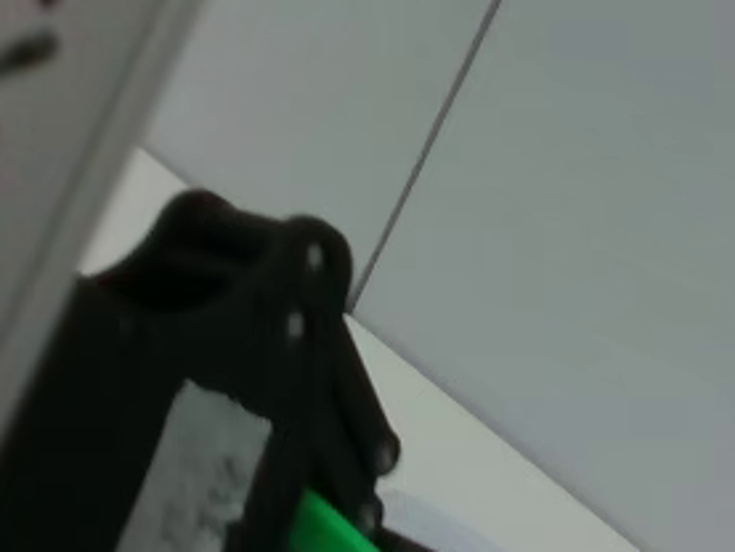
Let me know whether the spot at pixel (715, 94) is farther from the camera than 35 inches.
No.
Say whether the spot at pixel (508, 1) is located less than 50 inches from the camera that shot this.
Yes.
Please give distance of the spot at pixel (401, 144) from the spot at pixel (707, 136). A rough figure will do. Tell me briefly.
My estimate is 5 inches.
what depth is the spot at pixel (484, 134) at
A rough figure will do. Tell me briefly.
Its depth is about 22 inches.
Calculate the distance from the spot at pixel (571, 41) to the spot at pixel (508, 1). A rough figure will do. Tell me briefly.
About 1 inch, straight-line.
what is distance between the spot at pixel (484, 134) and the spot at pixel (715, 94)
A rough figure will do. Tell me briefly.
Estimated: 4 inches.
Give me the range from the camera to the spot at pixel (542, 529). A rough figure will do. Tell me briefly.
Depth: 20 inches.
